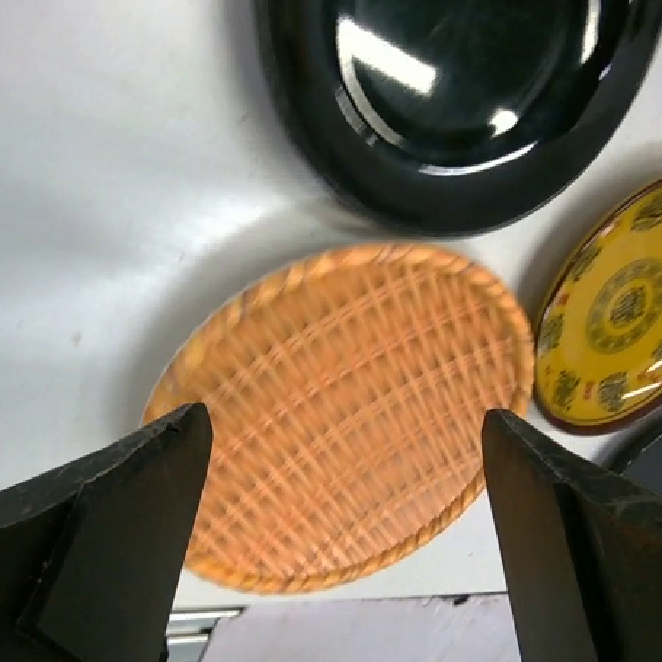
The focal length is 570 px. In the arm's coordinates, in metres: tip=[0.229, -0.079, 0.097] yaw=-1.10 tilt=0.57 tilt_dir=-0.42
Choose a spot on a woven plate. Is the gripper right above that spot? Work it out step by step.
Woven plate: pixel (348, 377)
Spot straight below the gripper: (269, 318)
Error right in the picture ≈ 0.034 m
Error up in the picture ≈ -0.040 m
Picture right, in the arm's axes = (cos(yaw), sin(yaw)) = (cos(-1.10), sin(-1.10)) = (0.454, -0.891)
Picture up, in the arm's axes = (-sin(yaw), cos(yaw)) = (0.891, 0.454)
Move = error right × picture right + error up × picture up = 0.034 × (0.454, -0.891) + (-0.040) × (0.891, 0.454) = (-0.020, -0.048) m
Target = tip + move = (0.229, -0.079) + (-0.020, -0.048) = (0.209, -0.127) m
Length of the move = √((-0.020)² + (-0.048)²) = 0.052 m
Lined up (within 0.02 m)? 0.052 ≥ 0.02, so no
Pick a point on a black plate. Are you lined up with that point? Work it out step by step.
Black plate: pixel (444, 115)
Spot straight below the gripper: (269, 318)
Error right in the picture ≈ 0.072 m
Error up in the picture ≈ 0.061 m
Picture right, in the arm's axes = (cos(yaw), sin(yaw)) = (cos(-1.10), sin(-1.10)) = (0.454, -0.891)
Picture up, in the arm's axes = (-sin(yaw), cos(yaw)) = (0.891, 0.454)
Move = error right × picture right + error up × picture up = 0.072 × (0.454, -0.891) + 0.061 × (0.891, 0.454) = (0.087, -0.036) m
Target = tip + move = (0.229, -0.079) + (0.087, -0.036) = (0.316, -0.115) m
Length of the move = √(0.087² + (-0.036)²) = 0.094 m
Lined up (within 0.02 m)? 0.094 ≥ 0.02, so no
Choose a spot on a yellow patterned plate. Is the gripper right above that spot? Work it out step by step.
Yellow patterned plate: pixel (648, 297)
Spot straight below the gripper: (269, 318)
Error right in the picture ≈ 0.209 m
Error up in the picture ≈ -0.039 m, after correcting for the viewing angle (in raw pixels, the point is above the landing spot)
Picture right, in the arm's axes = (cos(yaw), sin(yaw)) = (cos(-1.10), sin(-1.10)) = (0.454, -0.891)
Picture up, in the arm's axes = (-sin(yaw), cos(yaw)) = (0.891, 0.454)
Move = error right × picture right + error up × picture up = 0.209 × (0.454, -0.891) + (-0.039) × (0.891, 0.454) = (0.060, -0.204) m
Target = tip + move = (0.229, -0.079) + (0.060, -0.204) = (0.289, -0.283) m
Length of the move = √(0.060² + (-0.204)²) = 0.213 m
Lined up (within 0.02 m)? 0.213 ≥ 0.02, so no
